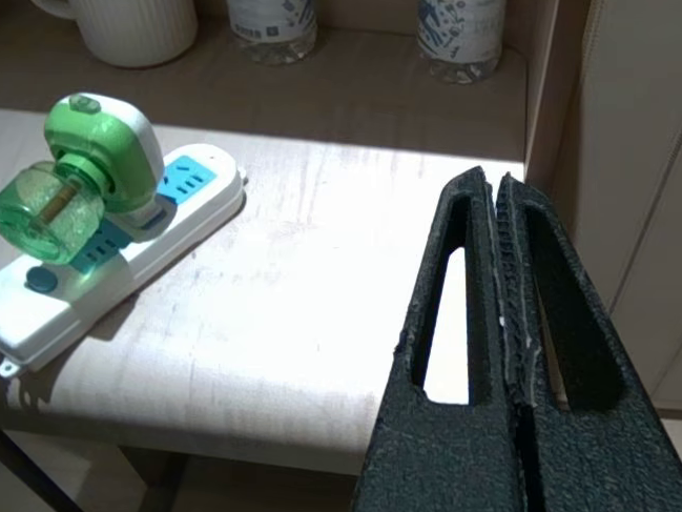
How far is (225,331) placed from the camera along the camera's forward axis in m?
0.420

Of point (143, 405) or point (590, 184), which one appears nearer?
point (143, 405)

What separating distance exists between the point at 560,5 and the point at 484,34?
0.484 feet

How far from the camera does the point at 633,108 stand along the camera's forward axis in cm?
60.4

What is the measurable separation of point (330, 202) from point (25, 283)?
0.189m

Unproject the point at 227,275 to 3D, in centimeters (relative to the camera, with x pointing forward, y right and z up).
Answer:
(44.6, -7.0, -1.2)

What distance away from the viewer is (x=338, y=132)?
527 millimetres

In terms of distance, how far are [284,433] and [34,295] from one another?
6.23 inches

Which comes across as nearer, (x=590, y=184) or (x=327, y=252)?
(x=327, y=252)

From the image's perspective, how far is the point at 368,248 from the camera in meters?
0.445

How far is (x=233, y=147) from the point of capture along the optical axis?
52.6 cm

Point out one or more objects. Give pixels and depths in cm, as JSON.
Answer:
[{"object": "power strip", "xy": [179, 226], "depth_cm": 44.1}, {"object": "table", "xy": [306, 316], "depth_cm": 41.9}]

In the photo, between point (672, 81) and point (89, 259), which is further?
point (672, 81)

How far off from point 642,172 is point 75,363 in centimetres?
54.9

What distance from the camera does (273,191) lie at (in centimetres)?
49.0

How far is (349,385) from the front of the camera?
1.280 ft

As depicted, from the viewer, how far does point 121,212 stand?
0.430 meters

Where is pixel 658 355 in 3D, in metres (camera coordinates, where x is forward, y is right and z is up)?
(0.988, 0.483, -0.153)
